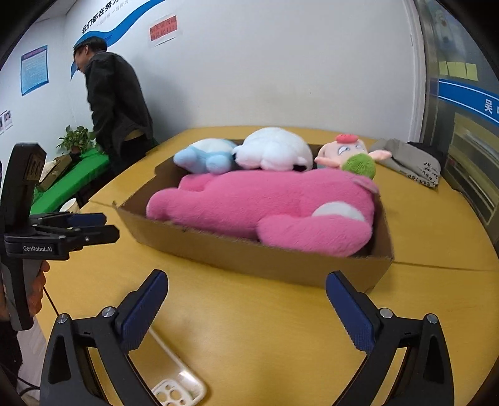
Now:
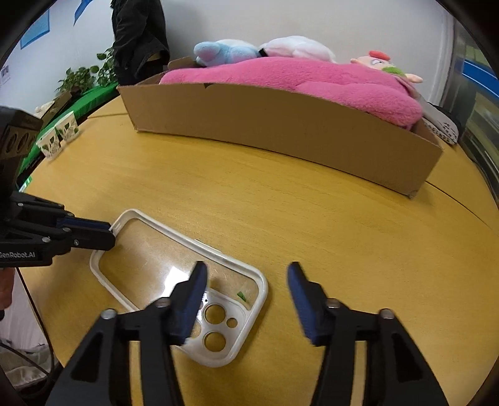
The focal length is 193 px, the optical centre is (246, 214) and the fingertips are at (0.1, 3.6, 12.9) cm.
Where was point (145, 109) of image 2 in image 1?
[140, 231]
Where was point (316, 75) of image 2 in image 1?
[276, 204]
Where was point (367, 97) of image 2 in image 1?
[311, 241]
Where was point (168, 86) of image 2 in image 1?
[154, 222]
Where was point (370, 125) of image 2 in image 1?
[317, 261]
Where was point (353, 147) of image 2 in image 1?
[306, 274]
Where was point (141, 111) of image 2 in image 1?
[136, 230]
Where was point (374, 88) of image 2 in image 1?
[321, 226]
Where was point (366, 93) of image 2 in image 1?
[312, 235]
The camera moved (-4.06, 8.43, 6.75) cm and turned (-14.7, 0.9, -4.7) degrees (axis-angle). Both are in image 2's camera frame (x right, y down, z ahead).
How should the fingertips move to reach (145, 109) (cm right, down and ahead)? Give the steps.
In image 1: (140, 231)
Lens distortion: too large to triangulate
Estimated depth: about 20.7 cm
Right of the camera: about -13.7 cm
Down from the camera: about -14.3 cm
From the fingertips = (right, down, depth) - fingertips = (-13.7, -14.3, 20.7) - (0.1, 3.6, 12.9) = (-13.8, -17.9, 7.8) cm
Between the fingers? no
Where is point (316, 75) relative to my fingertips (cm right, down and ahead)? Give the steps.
In image 1: (276, 204)
Lens distortion: too large to triangulate
Estimated depth: about 15.4 cm
Right of the camera: about 7.3 cm
Down from the camera: about -14.6 cm
From the fingertips = (right, down, depth) - fingertips = (7.3, -14.6, 15.4) - (0.1, 3.6, 12.9) = (7.2, -18.2, 2.5) cm
Between the fingers? no
